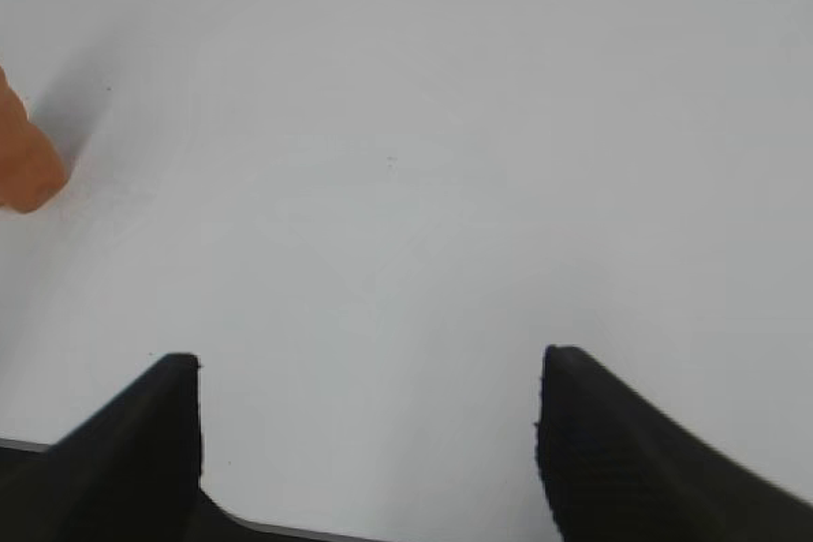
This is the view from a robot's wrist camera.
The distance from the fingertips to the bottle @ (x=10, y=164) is 39.1cm.
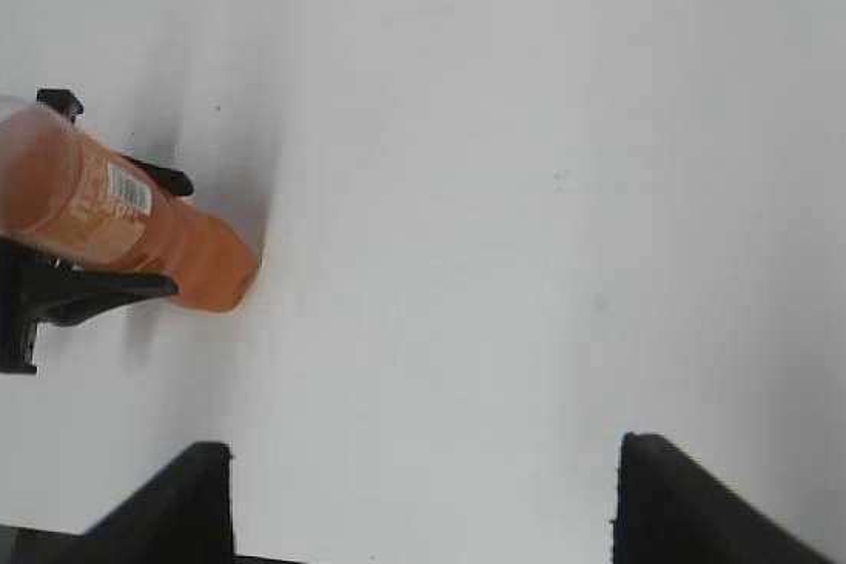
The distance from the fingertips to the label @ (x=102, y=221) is 30.0cm.
